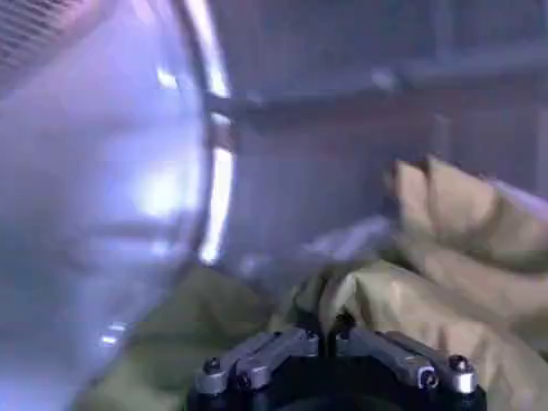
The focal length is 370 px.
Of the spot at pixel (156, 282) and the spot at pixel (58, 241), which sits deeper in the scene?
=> spot at pixel (156, 282)
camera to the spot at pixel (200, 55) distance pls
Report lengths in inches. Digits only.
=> 15.4
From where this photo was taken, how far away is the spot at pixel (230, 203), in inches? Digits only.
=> 16.6
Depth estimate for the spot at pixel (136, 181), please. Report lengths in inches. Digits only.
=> 15.1
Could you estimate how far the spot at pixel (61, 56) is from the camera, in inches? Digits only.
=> 13.0
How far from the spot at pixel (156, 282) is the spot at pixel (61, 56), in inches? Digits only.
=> 9.0
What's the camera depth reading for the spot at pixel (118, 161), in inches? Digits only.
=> 14.6
